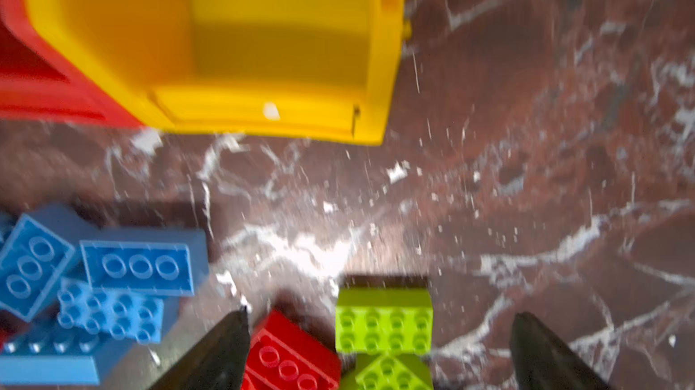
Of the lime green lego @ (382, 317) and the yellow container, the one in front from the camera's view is the yellow container.
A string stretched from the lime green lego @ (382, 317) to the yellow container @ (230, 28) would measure 19 centimetres.
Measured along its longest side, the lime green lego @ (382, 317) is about 6 centimetres.
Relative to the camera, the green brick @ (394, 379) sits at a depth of 21 centimetres.
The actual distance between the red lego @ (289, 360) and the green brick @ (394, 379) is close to 7 centimetres.
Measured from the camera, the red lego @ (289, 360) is 21 centimetres away.
